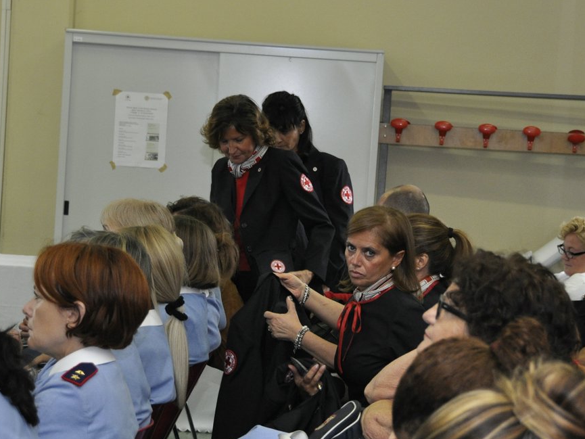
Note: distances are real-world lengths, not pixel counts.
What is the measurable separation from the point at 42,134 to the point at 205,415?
2372mm

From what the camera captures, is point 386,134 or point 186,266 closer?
point 186,266

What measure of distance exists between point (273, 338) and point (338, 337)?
236 mm

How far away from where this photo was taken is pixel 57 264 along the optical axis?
6.96ft

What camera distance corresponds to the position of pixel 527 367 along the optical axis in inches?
58.4

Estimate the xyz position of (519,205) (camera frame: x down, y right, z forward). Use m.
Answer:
(-0.09, 1.53, 6.23)

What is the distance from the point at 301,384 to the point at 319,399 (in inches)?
6.9

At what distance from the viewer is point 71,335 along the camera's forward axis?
2.10m

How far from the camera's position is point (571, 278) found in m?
4.93

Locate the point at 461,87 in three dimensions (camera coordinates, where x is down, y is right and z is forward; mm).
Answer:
(-879, 1129, 6181)

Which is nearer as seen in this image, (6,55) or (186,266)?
(186,266)

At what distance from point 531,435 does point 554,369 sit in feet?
0.47

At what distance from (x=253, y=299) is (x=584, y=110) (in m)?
3.74

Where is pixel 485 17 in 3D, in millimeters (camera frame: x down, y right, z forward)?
(-1345, 1287, 6179)

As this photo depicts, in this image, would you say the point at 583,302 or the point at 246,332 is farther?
the point at 583,302

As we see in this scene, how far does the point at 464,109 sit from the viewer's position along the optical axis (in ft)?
20.3

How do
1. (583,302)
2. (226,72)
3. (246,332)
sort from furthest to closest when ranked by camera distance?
(226,72)
(583,302)
(246,332)

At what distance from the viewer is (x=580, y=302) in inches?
180

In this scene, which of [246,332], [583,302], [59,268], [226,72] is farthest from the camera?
[226,72]

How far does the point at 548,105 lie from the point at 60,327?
478cm

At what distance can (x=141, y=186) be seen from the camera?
5915mm

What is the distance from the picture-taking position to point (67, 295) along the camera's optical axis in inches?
82.4

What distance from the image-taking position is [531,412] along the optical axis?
1.27 m
